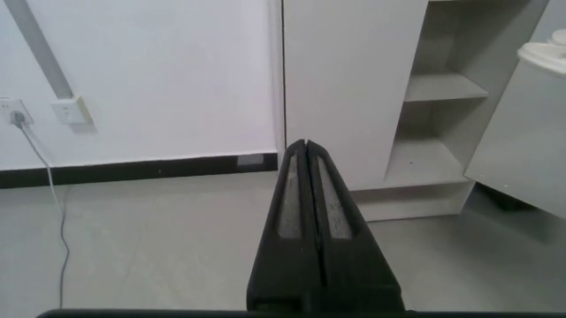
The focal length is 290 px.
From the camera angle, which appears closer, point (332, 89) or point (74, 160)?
point (332, 89)

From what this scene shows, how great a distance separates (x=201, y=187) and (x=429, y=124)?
2.619 ft

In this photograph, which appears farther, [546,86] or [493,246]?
[493,246]

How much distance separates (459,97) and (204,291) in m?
0.807

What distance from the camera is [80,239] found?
0.845 m

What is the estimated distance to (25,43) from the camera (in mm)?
750

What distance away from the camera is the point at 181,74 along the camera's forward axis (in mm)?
837

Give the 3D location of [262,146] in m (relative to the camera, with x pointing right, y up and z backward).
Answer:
(-0.069, 0.053, -1.002)

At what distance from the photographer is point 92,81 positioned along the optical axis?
0.823m

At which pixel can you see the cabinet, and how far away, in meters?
[355,88], 0.603 meters

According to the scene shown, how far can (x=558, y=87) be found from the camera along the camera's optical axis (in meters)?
0.588

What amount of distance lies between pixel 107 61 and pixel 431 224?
1.067 metres

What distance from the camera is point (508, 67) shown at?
0.636 meters

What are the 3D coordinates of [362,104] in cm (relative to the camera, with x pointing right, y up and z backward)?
(17.4, 12.4, -62.8)

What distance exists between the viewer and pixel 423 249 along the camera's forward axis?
824 millimetres

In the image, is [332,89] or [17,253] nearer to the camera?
[332,89]

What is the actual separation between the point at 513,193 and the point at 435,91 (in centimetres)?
33.1

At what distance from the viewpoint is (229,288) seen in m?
0.739
